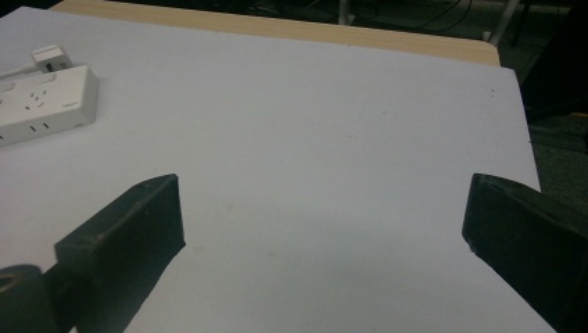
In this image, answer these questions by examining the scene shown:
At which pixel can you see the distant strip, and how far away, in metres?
(42,104), 0.332 metres

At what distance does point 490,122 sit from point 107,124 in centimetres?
40.3

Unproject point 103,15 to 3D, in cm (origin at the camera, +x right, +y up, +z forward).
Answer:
(-34.5, 27.2, 54.2)

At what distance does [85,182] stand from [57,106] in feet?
0.36

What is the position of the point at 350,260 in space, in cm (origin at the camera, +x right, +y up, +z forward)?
(4.1, -6.8, 21.8)

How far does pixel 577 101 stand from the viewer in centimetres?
95.1

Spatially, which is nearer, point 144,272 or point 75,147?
point 144,272

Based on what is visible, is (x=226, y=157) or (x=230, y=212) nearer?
(x=230, y=212)

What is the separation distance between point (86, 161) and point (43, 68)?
0.563 feet

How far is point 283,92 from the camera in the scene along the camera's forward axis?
347 mm

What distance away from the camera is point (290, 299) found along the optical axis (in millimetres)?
204

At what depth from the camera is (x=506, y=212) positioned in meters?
0.07

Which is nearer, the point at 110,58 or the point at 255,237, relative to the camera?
the point at 255,237

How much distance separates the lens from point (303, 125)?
0.31m

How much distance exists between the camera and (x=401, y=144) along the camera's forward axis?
0.28m

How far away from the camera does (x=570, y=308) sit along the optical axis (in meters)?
0.06

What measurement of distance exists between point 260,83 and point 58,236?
246mm

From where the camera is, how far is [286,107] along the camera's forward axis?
33.0 cm
